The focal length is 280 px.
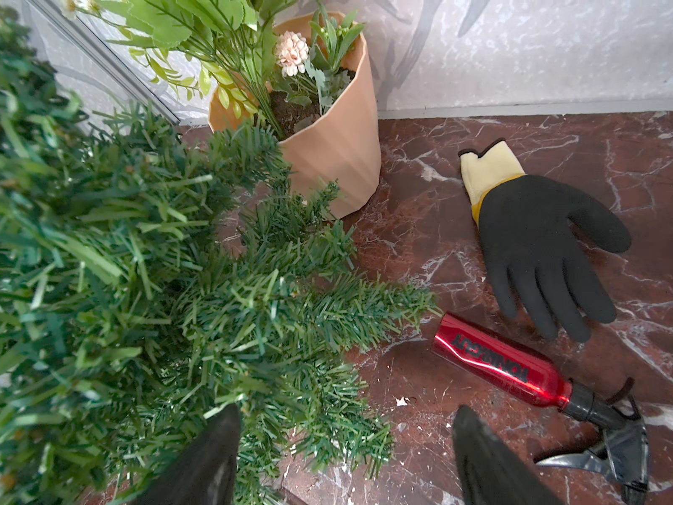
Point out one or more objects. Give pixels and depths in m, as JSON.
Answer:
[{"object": "peach pot", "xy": [333, 144], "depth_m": 0.302}, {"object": "red spray bottle", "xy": [499, 363], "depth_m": 0.264}]

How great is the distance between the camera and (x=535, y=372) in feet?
0.831

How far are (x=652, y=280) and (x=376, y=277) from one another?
0.948ft

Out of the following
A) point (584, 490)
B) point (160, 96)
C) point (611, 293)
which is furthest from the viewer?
point (160, 96)

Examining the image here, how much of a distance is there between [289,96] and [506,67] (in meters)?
0.310

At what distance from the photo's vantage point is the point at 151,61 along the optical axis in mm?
312

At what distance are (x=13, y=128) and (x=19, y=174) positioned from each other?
0.043ft

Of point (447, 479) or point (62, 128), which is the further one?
point (447, 479)

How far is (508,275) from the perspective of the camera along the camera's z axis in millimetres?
310

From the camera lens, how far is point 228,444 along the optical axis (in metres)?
0.085

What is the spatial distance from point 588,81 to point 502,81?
10.4 cm

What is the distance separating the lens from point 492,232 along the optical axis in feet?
1.065

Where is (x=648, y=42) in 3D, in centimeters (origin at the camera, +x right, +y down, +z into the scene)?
(36.2, -22.7, 32.1)

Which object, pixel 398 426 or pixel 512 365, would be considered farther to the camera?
pixel 398 426

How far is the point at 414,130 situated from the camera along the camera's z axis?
18.13 inches

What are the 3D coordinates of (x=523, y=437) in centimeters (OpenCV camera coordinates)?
(18.3, 16.9, 27.2)

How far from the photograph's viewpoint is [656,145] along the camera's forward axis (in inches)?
12.77

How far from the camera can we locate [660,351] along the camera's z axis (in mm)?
259
